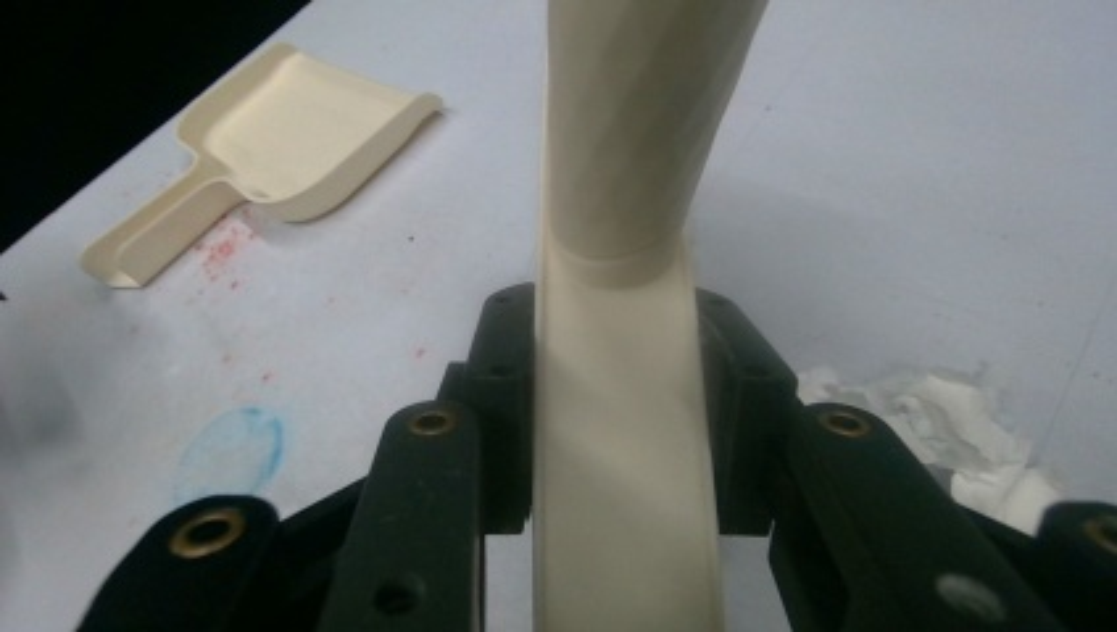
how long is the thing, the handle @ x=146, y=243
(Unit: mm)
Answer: Roughly 83 mm.
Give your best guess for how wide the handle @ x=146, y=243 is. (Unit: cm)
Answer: 3.2 cm
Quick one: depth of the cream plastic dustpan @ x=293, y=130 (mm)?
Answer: Approximately 344 mm.
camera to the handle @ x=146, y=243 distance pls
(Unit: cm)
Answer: It's roughly 29.3 cm from the lens.
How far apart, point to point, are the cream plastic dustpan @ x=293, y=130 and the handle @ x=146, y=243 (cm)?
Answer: Approximately 10.5 cm.
